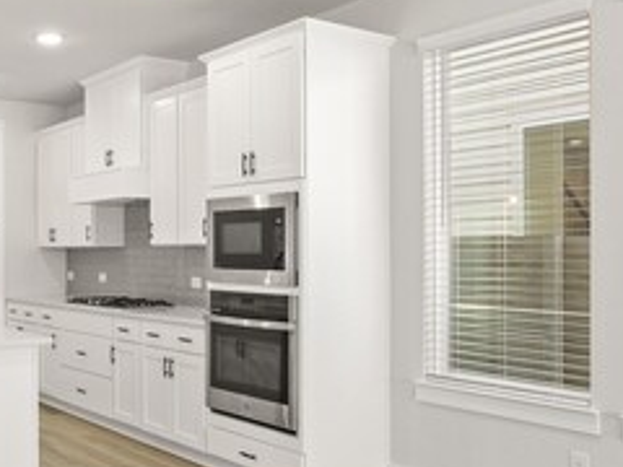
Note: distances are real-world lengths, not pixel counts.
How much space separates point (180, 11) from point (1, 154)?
2.94 meters

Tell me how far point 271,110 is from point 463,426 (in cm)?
181

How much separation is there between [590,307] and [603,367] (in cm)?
25

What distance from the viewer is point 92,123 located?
598 centimetres

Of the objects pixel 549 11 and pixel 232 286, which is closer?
pixel 549 11

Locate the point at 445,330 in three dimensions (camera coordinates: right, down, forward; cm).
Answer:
(63, 49, 417)

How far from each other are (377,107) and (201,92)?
4.14 ft

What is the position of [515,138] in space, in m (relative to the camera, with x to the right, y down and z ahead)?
(0.89, -0.42, 3.93)

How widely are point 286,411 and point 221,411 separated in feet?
1.83

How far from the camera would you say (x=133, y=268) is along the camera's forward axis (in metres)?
6.48

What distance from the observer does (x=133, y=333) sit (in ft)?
17.0

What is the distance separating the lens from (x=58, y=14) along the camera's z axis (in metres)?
4.54

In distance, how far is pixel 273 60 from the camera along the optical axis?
13.6 feet

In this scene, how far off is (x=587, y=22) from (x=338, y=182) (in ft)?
4.13

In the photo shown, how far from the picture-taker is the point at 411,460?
4.20 meters

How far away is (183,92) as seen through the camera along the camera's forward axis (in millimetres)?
5152

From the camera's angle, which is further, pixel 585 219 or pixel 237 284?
pixel 237 284

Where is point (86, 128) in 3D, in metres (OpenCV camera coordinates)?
(-1.74, -0.81, 6.06)

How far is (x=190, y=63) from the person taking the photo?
5767 mm

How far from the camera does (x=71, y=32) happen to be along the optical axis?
4.93 meters
